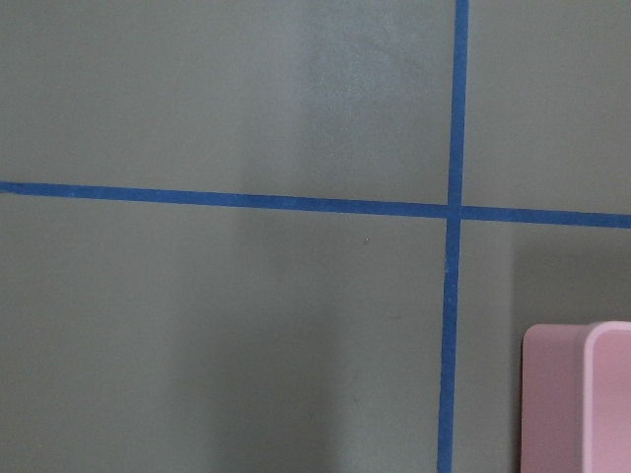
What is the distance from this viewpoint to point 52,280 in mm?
344

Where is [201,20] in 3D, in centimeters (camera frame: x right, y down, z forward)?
(-9.1, -16.9, 35.9)

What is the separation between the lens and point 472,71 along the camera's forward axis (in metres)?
0.341

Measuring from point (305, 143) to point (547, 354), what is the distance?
21.4cm

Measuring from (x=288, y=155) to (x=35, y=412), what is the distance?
0.872ft

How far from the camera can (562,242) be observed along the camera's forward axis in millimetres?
324

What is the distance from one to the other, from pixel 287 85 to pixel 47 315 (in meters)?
0.251

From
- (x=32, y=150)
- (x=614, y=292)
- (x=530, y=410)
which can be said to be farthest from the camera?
(x=32, y=150)

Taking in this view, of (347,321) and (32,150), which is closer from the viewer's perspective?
(347,321)

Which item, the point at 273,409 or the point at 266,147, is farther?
the point at 266,147

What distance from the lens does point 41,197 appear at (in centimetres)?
35.2

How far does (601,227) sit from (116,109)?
371 mm

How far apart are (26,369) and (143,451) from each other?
0.108 m

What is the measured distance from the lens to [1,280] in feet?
1.136

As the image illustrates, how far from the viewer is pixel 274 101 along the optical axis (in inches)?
13.70

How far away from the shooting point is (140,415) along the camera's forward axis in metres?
0.329

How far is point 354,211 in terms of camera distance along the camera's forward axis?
0.335m

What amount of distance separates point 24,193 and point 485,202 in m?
0.350

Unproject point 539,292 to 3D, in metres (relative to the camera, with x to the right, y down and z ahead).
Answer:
(0.157, 0.040, 0.321)

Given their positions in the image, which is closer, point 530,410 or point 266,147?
point 530,410

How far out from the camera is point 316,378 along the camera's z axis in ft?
1.064

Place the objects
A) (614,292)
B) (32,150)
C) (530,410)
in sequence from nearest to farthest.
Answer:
1. (530,410)
2. (614,292)
3. (32,150)

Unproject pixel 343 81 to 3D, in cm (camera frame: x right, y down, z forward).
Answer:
(2.0, -11.7, 34.6)
